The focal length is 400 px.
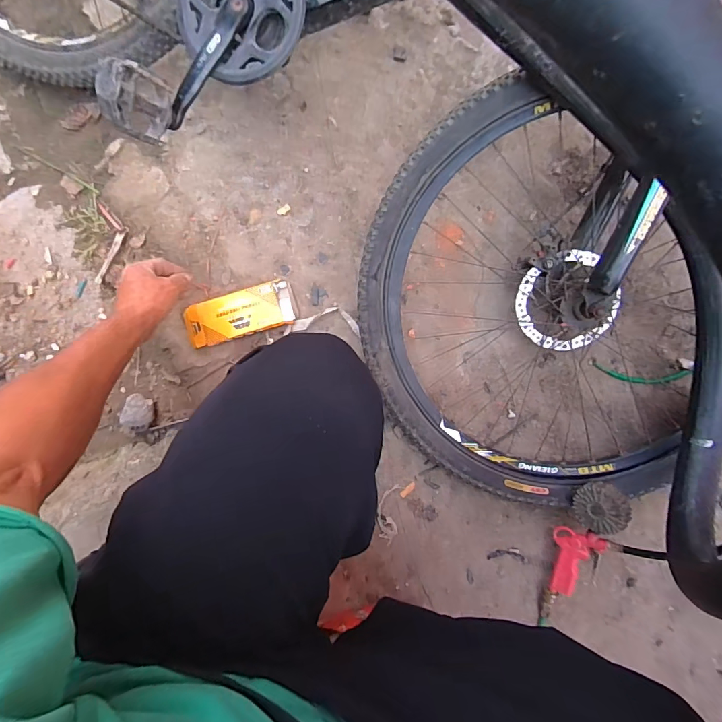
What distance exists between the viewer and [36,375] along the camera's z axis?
359 mm

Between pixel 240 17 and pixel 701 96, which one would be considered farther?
pixel 240 17

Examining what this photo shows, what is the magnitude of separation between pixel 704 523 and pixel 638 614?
0.311 metres

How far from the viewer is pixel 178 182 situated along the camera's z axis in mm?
717

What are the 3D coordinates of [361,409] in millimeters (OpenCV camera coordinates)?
(0, 37, 314)

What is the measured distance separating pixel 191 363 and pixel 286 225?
0.292m

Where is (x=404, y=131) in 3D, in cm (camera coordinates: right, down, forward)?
(7.7, -40.6, 71.5)

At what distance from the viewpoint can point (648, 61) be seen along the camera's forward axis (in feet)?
0.510

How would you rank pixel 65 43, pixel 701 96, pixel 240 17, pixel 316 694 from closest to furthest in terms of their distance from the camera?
pixel 701 96 → pixel 316 694 → pixel 240 17 → pixel 65 43

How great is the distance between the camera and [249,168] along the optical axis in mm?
713

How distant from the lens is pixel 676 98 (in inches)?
6.10

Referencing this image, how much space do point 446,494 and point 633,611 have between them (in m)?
0.374

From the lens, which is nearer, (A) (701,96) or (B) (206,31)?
(A) (701,96)

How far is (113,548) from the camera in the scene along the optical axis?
0.338 meters

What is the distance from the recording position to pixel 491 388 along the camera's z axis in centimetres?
68.8

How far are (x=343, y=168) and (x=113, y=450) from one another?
622 mm

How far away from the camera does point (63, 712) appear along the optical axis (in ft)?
0.530

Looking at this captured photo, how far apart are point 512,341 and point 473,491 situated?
26.6 cm

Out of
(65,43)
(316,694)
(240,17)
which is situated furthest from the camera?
(65,43)

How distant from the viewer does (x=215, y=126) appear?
2.345 feet

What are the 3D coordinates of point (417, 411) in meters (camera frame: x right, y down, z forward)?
(0.089, 0.079, 0.633)

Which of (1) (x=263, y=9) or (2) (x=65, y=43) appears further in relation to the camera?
(2) (x=65, y=43)

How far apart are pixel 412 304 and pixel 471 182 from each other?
23.7cm
